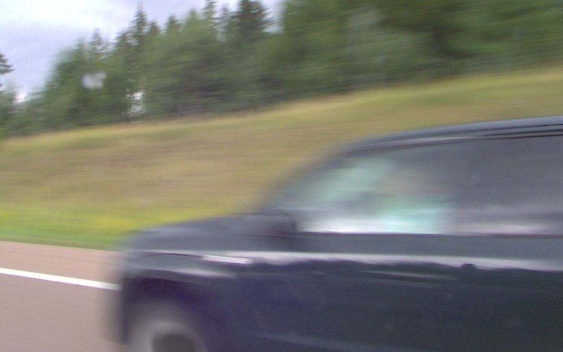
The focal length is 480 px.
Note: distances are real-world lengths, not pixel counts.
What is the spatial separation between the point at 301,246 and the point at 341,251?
255 millimetres

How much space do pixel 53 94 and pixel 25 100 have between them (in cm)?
276

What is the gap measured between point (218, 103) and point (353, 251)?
29.3 m

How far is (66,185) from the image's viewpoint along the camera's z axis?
19337mm

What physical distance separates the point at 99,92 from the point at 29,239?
2435cm

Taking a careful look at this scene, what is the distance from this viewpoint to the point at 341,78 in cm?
2837

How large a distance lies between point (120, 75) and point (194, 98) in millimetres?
7926

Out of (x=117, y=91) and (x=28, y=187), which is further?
(x=117, y=91)

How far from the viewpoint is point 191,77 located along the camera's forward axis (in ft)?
103

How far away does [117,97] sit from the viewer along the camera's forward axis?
3456 centimetres

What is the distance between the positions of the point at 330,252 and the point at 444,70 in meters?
31.2

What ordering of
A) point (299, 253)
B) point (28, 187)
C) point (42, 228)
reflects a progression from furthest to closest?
point (28, 187), point (42, 228), point (299, 253)

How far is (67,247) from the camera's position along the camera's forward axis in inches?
424

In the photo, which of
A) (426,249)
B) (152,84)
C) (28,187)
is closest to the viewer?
(426,249)

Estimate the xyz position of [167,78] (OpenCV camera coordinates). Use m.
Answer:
(-7.69, -6.35, 31.82)

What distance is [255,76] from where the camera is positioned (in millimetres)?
29333

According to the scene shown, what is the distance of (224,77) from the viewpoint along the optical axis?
31089 mm

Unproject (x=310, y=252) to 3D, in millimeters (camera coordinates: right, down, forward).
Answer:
(153, 402, 2675)

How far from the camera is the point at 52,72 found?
1493 inches

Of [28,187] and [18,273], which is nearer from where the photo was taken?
[18,273]

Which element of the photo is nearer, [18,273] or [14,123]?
[18,273]

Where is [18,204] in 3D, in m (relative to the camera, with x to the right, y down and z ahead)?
(-10.71, 1.11, 18.38)

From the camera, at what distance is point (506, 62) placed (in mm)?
26635
